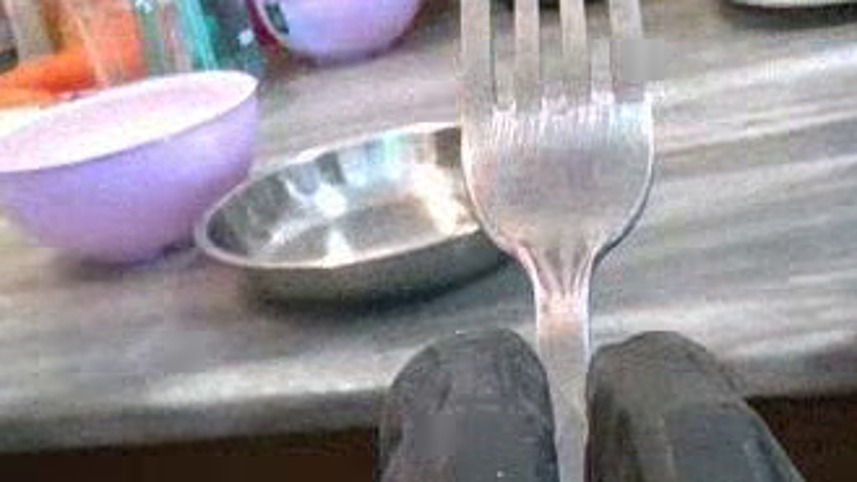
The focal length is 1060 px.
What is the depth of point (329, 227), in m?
0.466
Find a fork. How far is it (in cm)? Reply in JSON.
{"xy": [556, 155], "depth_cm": 12.6}
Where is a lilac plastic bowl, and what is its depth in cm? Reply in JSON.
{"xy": [110, 175], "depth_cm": 44.9}
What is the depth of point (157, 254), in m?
0.489
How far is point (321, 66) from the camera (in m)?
0.824
